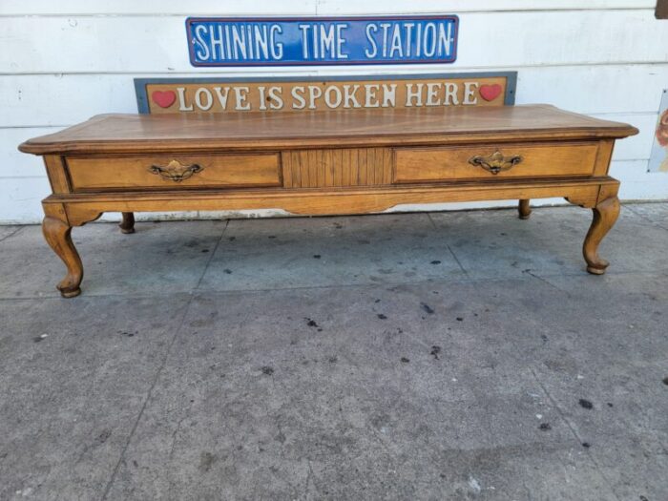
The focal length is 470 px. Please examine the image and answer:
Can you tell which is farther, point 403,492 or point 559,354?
point 559,354

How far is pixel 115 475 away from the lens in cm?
128

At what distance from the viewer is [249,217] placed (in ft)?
10.8

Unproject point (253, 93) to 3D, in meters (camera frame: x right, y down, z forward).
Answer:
(-0.50, -0.99, 2.93)

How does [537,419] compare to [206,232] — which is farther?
[206,232]

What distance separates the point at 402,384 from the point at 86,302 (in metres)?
1.52

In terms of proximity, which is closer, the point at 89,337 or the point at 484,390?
the point at 484,390

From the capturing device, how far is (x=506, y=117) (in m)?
2.36

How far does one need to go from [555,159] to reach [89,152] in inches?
79.2

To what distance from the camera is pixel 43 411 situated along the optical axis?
4.96 feet

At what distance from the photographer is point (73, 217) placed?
6.74 ft

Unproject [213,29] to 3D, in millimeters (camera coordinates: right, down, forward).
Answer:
(-728, -1336, 2822)

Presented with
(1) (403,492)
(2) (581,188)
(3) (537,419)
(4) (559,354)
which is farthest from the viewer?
(2) (581,188)

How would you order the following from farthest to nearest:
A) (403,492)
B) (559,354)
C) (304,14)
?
(304,14), (559,354), (403,492)

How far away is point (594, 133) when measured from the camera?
2.03 m

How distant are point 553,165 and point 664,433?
3.85ft

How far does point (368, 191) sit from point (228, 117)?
996 mm

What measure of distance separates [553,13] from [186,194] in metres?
2.54

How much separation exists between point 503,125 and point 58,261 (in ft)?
8.05

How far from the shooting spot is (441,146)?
2029 mm

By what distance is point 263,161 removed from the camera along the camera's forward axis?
2004 mm

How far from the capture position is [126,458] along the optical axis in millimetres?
1331

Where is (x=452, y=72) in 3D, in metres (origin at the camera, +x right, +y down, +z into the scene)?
(0.76, -1.14, 2.99)
